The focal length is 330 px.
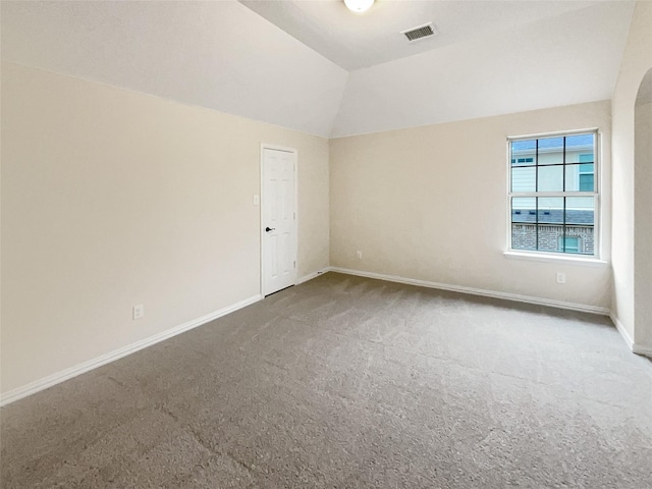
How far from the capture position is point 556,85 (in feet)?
11.6

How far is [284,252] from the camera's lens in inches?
188

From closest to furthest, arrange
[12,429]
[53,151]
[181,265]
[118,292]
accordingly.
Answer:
[12,429], [53,151], [118,292], [181,265]

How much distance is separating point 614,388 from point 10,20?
182 inches

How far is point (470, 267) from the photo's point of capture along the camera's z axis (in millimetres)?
4496

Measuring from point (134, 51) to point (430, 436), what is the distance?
341 cm

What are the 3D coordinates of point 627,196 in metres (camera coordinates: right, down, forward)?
(2.71, -0.44, 2.95)

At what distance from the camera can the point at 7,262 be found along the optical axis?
7.22ft

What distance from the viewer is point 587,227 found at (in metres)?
3.88

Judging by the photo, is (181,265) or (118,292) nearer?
(118,292)

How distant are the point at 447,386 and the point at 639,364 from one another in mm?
1620

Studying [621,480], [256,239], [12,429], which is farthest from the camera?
[256,239]

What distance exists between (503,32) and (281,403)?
379 centimetres

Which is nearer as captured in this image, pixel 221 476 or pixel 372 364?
pixel 221 476

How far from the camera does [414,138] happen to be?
479 centimetres

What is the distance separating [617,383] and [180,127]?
13.8 feet

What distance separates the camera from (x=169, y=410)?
2090 millimetres

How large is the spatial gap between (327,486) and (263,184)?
135 inches

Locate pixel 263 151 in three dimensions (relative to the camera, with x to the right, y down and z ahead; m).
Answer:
(-0.81, -1.20, 4.23)

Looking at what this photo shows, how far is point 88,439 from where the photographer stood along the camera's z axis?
1.84 meters

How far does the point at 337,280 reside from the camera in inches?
205

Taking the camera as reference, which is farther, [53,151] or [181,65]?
[181,65]

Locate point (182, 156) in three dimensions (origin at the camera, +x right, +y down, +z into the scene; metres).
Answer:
(-1.43, -0.88, 3.27)
